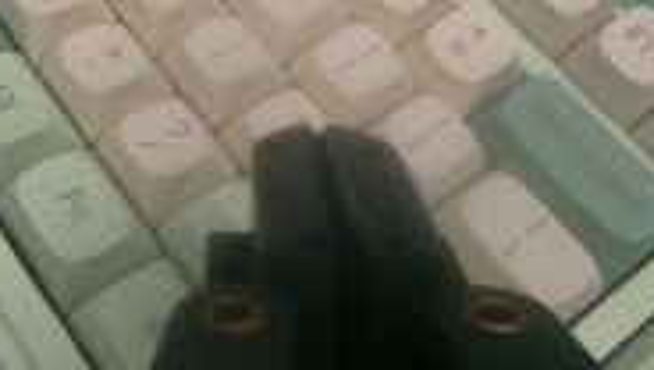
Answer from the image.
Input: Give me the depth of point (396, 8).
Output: 144 mm
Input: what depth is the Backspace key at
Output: 133 mm
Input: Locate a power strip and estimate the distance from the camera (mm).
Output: not in the image
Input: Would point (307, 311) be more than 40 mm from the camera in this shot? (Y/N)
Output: Y
